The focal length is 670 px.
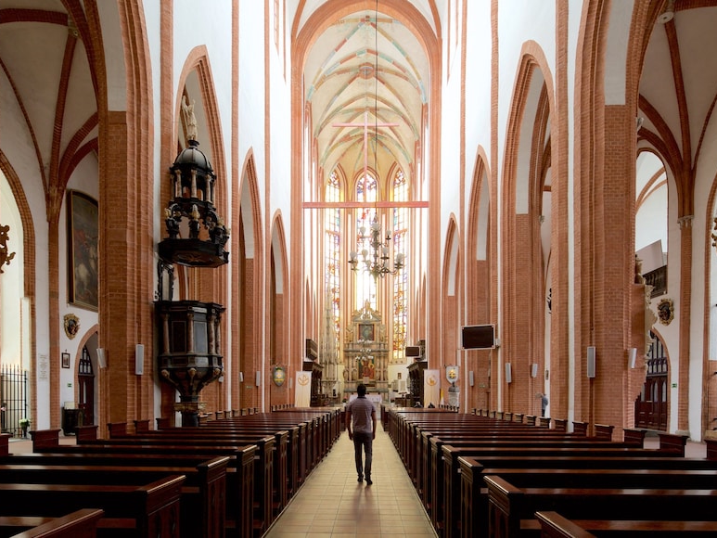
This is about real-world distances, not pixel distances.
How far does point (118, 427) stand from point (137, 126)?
13.7ft

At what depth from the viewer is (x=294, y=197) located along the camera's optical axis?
2788 centimetres

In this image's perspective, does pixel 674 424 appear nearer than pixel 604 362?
No

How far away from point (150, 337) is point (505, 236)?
8022 millimetres

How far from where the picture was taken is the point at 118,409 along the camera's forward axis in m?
8.83

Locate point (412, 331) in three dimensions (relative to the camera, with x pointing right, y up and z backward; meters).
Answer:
(3.10, -3.60, -38.66)

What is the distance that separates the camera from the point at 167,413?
1002cm

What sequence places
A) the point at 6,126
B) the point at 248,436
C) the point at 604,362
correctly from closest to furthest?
the point at 248,436, the point at 604,362, the point at 6,126

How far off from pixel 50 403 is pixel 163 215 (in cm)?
836

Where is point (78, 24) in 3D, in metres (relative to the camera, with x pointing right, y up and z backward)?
(-4.40, 3.84, -10.62)

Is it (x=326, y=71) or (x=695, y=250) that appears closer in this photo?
(x=695, y=250)

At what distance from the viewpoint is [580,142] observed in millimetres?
9729

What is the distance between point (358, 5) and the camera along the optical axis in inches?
1047

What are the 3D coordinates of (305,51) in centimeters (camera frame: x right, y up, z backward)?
(-210, 863, -2674)

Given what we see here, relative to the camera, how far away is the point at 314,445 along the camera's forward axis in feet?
36.0

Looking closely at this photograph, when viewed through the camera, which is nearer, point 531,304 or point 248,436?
point 248,436

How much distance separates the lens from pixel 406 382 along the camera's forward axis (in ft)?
127

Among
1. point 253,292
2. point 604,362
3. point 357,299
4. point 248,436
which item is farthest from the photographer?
point 357,299

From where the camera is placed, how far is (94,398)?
19272mm

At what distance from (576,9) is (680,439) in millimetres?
6669

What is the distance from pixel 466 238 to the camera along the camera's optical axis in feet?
64.8

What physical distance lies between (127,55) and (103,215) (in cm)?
223

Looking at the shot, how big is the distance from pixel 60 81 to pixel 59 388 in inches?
286
